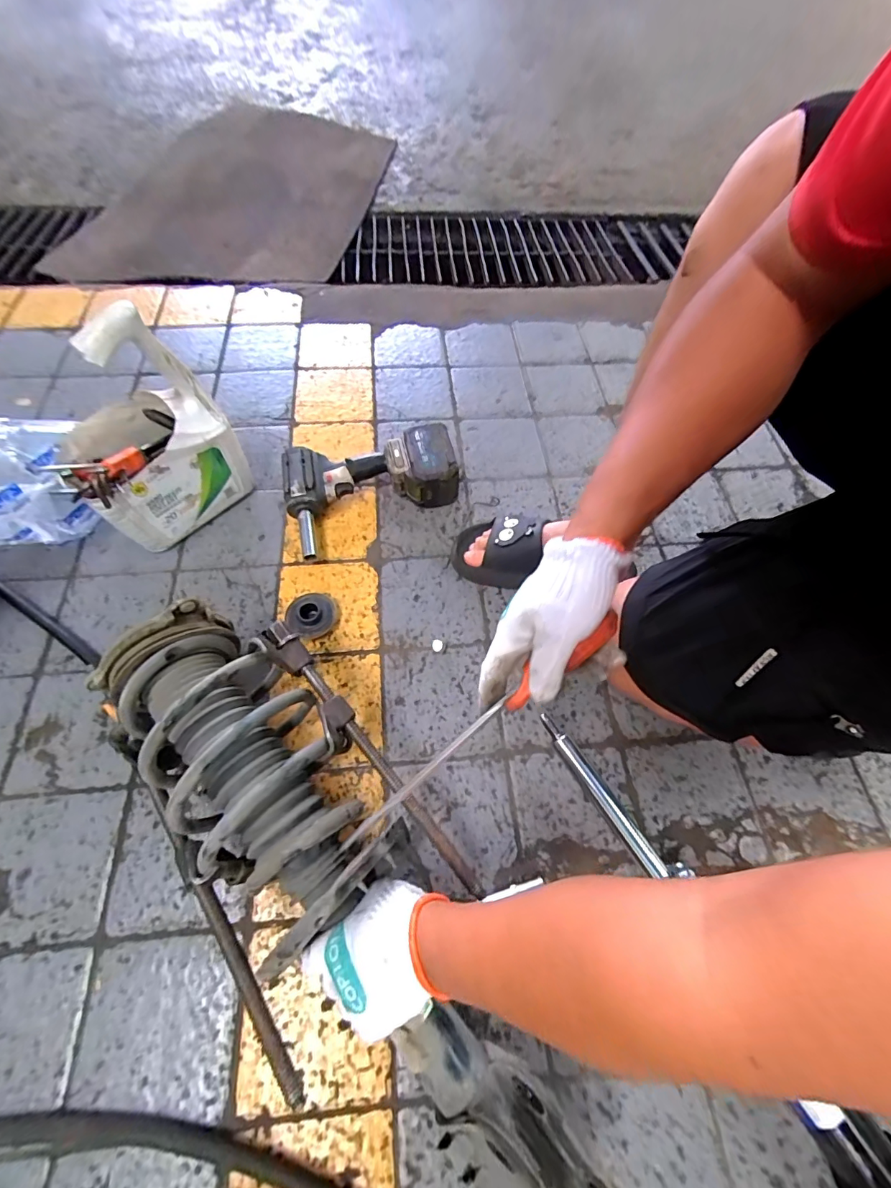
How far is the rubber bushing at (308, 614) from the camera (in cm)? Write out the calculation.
Edge pixels: (284, 617), (339, 617)
Real span parallel to the image plane ≈ 7.9 cm
Apparent span = 339 - 284 = 55 px
Focal length ≈ 450 px
Distance from the camera = focal length × real span / apparent span = 450 × 7.9 / 55 = 64.6 cm
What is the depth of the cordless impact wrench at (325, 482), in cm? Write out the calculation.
Edge pixels: (285, 509), (455, 455)
Real span parallel to the image plane ≈ 29.3 cm
Apparent span = √((455 - 285)² + (509 - 455)²) = 178 px
Distance from the camera = focal length × real span / apparent span = 450 × 29.3 / 178 = 74.1 cm
